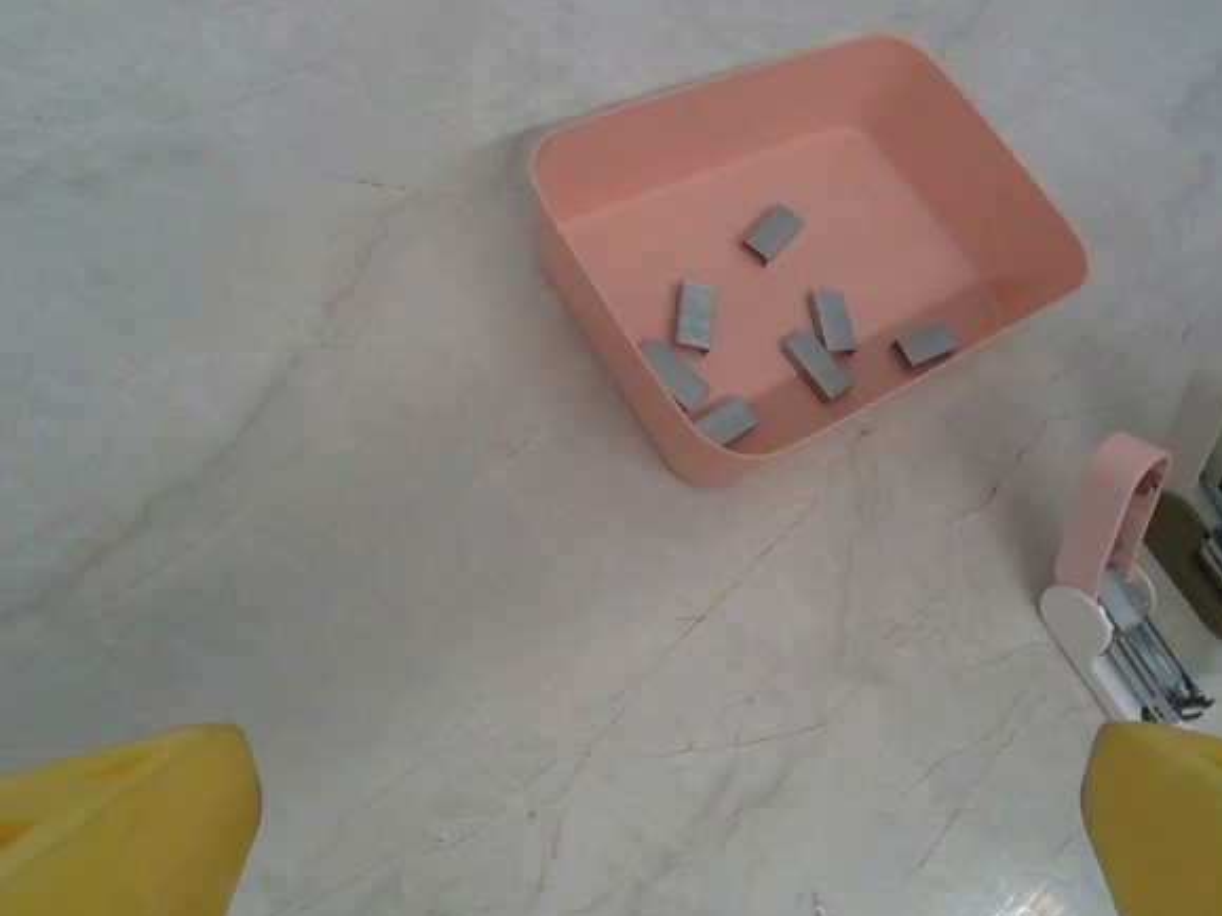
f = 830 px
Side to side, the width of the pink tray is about 13 cm.
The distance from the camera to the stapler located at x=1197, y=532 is 30 cm.
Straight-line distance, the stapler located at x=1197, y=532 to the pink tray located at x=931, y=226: 16 cm.
